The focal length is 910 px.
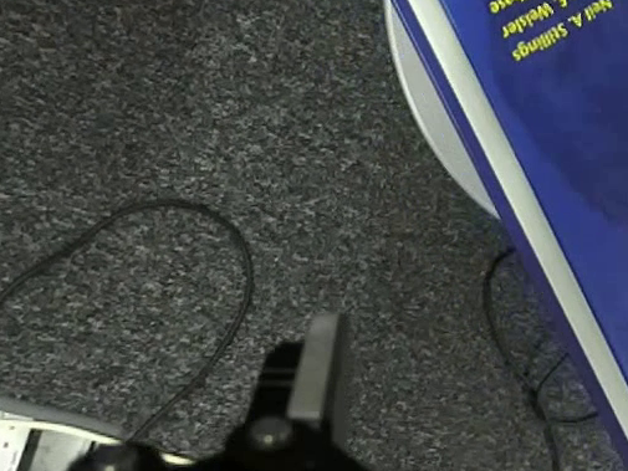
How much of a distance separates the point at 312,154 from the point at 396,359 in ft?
0.826

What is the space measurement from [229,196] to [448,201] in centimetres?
25.3

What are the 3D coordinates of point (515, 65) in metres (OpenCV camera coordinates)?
(0.064, -0.054, 0.281)

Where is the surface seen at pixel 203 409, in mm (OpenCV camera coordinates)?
(-115, 186, 982)

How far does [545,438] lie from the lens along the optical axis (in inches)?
42.50

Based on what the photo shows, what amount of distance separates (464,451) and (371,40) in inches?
19.32

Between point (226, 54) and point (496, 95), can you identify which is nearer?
point (496, 95)

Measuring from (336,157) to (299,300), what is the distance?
16.4 cm

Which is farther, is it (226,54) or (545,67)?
(226,54)

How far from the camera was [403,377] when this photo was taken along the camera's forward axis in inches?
40.62

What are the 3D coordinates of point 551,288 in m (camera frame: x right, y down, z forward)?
(0.085, 0.019, 0.314)

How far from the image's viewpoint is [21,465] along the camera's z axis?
3.228ft

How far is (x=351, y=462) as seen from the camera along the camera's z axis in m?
0.107

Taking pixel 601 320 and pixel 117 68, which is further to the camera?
pixel 117 68

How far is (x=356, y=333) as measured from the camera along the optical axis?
40.05 inches

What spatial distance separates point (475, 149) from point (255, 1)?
0.723 m

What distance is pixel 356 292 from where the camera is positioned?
101.7 cm

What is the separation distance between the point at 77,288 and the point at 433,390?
40.7cm

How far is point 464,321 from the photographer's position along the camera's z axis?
1.051 m

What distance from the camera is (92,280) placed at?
95.2cm

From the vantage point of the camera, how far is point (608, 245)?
29.7 centimetres
